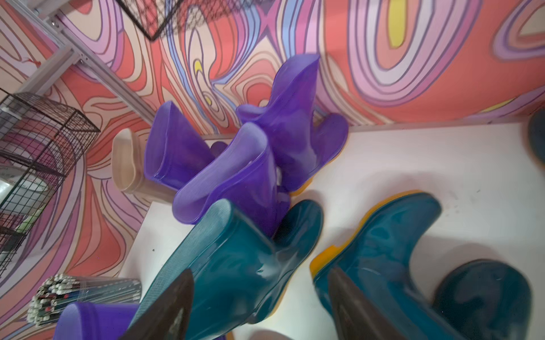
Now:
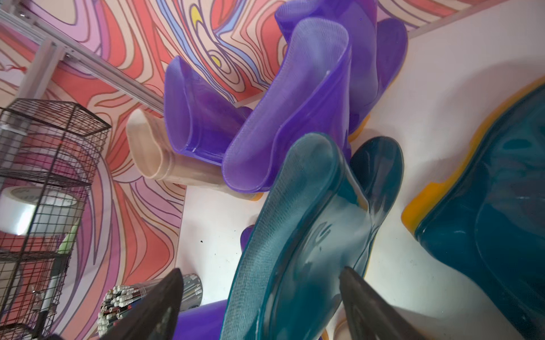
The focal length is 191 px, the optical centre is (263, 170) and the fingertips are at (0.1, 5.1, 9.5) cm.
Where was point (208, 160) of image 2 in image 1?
[171, 187]
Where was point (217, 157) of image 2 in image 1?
[178, 186]
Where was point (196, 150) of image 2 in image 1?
[163, 178]
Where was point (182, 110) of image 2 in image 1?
[161, 146]
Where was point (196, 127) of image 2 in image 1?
[166, 163]
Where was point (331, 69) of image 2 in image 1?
[252, 160]
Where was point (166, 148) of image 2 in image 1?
[140, 170]
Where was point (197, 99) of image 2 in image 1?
[175, 139]
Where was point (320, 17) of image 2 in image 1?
[256, 125]
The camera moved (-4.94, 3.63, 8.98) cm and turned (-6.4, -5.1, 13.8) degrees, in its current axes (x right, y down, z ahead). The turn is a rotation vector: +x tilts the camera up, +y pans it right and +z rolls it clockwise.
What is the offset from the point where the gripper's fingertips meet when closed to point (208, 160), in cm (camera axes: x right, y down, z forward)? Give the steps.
Match in image 1: (171, 187)
Lens distortion: small, but non-square pixels can throw off triangulation
Depth ≈ 26.3 cm
Right of the camera ≈ -7.5 cm
Down from the camera ≈ -1.2 cm
Offset = (right, down, depth) - fingertips = (-7.5, -1.2, 26.3) - (0.1, 5.1, 9.5) = (-7.6, -6.3, 16.8) cm
Is that point where the fingertips would close? no
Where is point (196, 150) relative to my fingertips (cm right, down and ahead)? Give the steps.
Match in image 1: (163, 178)
Lens distortion: small, but non-square pixels can throw off triangulation
Depth ≈ 23.4 cm
Right of the camera ≈ -8.2 cm
Down from the camera ≈ -2.3 cm
Offset = (right, down, depth) - fingertips = (-8.2, -2.3, 23.4) - (0.1, 5.1, 9.5) = (-8.3, -7.4, 13.9) cm
Is that point where the fingertips would close? no
